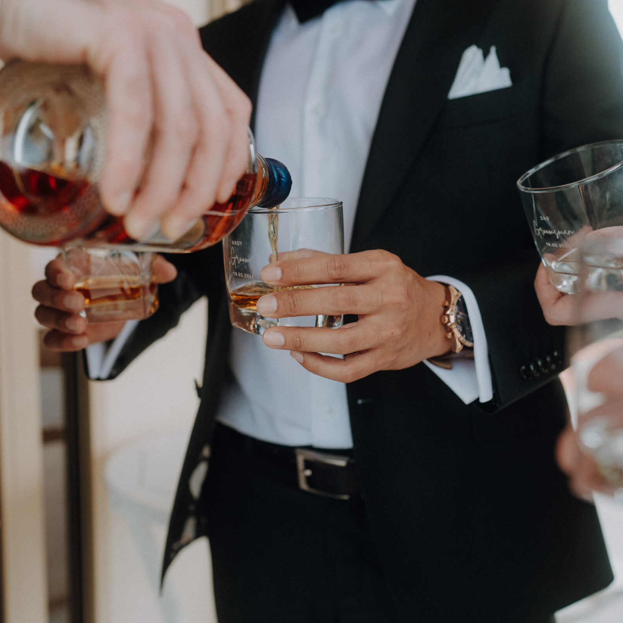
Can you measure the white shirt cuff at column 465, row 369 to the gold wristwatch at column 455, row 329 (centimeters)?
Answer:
5.0 cm.
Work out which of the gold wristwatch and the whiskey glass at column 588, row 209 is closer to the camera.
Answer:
The whiskey glass.
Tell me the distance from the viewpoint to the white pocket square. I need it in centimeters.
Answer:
60.4 cm.
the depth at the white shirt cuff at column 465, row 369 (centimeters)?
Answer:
54.2 cm.
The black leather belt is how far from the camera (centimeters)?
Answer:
66.1 cm.
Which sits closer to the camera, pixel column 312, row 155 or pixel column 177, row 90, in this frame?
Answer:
Pixel column 177, row 90.
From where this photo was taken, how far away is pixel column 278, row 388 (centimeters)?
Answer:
66.6 cm.
